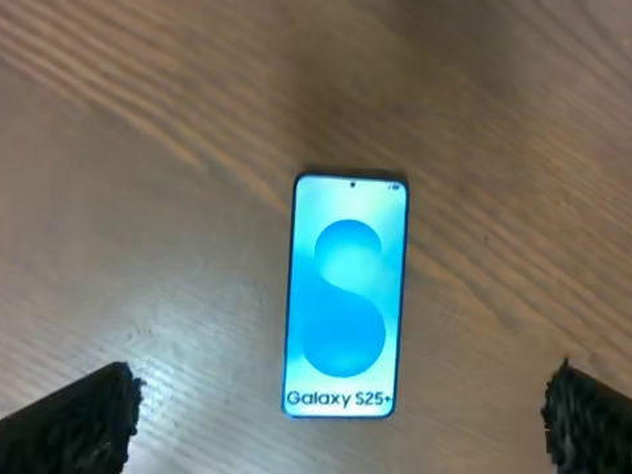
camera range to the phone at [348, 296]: 274mm.
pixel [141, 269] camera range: 274mm.
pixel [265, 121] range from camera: 277mm.
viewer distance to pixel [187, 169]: 274mm.
